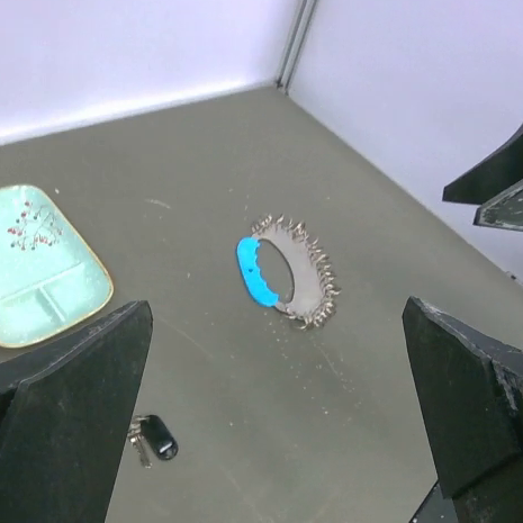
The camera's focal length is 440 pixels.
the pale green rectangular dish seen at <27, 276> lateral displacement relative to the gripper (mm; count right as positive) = -281
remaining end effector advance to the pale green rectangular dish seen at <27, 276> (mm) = 216
